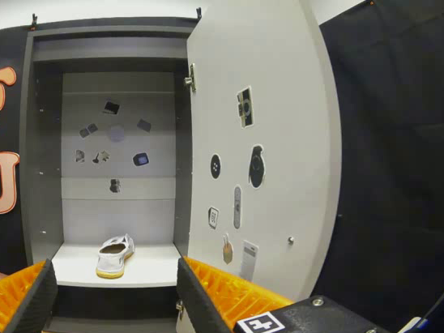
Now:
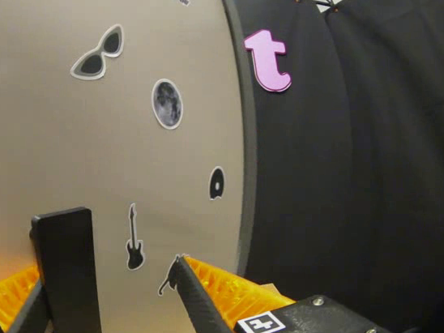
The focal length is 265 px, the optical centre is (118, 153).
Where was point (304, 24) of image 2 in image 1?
hidden
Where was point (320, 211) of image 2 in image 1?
hidden
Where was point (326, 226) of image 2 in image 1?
hidden
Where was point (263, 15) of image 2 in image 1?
hidden
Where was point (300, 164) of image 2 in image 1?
hidden
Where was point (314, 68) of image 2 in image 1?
hidden
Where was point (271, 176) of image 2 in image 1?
hidden
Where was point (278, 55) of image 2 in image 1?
hidden
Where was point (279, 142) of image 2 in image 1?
hidden
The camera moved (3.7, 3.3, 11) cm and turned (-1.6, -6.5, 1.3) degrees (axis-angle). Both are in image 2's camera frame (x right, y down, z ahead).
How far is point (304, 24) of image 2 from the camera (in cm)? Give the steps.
In image 1: hidden, so can't triangulate
Depth ≈ 77.1 cm
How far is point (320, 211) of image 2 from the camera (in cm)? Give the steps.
In image 1: hidden, so can't triangulate
Depth ≈ 77.5 cm
